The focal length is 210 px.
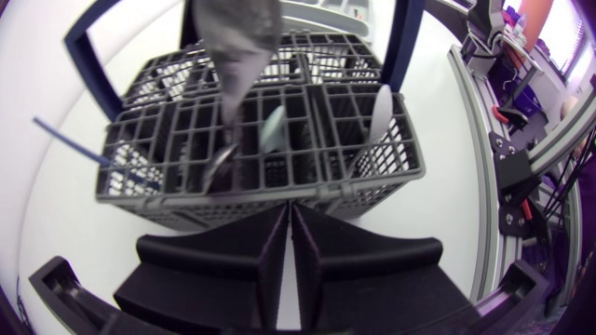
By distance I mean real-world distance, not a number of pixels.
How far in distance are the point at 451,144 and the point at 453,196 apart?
0.085 meters

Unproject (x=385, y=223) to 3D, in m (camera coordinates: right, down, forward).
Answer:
(0.104, 0.079, 0.204)

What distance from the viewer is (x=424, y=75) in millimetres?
327

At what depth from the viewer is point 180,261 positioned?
0.037m

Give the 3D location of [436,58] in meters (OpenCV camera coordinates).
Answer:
(0.340, -0.216, 0.366)

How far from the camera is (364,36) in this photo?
35.7cm

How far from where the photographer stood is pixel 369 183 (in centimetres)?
11.5

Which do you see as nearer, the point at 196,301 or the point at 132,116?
the point at 196,301

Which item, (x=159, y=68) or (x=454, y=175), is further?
(x=454, y=175)

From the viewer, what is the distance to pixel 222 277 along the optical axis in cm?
3.8

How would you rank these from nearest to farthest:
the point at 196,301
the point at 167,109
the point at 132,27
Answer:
the point at 196,301, the point at 167,109, the point at 132,27

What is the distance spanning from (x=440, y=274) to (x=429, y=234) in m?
0.216

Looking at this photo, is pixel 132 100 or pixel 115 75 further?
pixel 115 75

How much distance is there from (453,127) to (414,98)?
8.5 cm

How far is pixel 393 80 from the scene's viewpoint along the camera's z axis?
13.6cm

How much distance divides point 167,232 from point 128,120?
13.8cm

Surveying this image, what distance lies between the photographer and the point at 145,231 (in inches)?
7.81

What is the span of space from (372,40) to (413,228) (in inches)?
12.26

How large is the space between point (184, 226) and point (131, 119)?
0.113m

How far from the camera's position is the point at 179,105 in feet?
0.433

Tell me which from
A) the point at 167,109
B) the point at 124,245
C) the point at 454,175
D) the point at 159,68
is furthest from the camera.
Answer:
the point at 454,175

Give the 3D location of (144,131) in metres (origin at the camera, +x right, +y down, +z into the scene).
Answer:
(-0.108, -0.015, 0.131)

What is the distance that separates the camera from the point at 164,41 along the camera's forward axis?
406 mm
